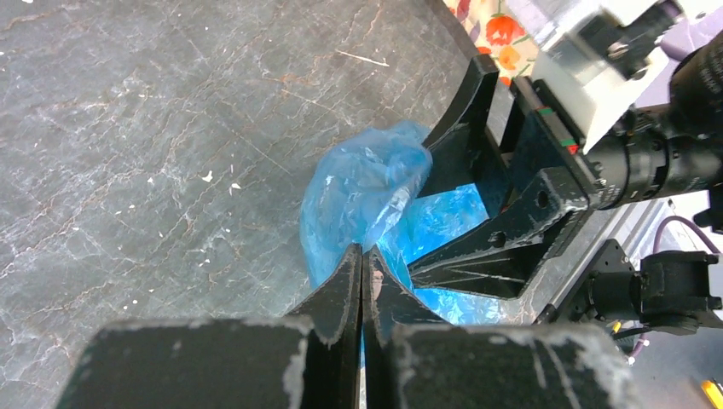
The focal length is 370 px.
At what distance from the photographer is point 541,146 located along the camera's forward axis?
18.0cm

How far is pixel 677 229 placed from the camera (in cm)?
65.6

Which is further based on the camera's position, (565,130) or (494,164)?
(494,164)

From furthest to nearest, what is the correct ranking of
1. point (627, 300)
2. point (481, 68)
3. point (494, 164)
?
point (627, 300) > point (494, 164) > point (481, 68)

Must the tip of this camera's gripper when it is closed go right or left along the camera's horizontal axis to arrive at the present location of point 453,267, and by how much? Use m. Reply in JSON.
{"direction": "right", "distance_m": 0.052}

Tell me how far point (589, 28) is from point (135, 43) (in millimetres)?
364

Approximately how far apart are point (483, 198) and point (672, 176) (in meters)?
0.102

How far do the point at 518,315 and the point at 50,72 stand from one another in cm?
53.3

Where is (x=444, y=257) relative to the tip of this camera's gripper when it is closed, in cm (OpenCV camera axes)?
(4.6, 1.1, 6.0)

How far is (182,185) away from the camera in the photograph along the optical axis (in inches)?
12.74

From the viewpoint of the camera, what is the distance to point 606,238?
22.17 inches

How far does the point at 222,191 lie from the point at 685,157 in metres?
0.335

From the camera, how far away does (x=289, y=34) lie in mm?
404

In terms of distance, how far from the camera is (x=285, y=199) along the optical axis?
0.360m

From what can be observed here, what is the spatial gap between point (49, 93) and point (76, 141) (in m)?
0.045

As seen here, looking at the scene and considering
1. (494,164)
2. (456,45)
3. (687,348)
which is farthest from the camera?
(687,348)

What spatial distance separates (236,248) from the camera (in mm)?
331

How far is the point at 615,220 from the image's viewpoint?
583 mm

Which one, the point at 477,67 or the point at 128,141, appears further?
the point at 128,141

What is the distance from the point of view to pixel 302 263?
354 mm

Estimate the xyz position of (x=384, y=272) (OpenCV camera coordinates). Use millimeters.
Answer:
(5, 20, 109)

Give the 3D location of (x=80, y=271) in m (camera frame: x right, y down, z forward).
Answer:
(-0.220, 0.050, 0.279)

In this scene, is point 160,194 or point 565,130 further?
point 160,194

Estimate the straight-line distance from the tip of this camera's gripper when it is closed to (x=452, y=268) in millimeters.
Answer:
87

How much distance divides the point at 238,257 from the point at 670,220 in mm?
725

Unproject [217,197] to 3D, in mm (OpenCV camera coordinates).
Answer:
(-136, -8, 334)

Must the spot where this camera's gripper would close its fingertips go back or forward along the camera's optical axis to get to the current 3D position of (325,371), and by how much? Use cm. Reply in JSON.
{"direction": "back", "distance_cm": 10.3}
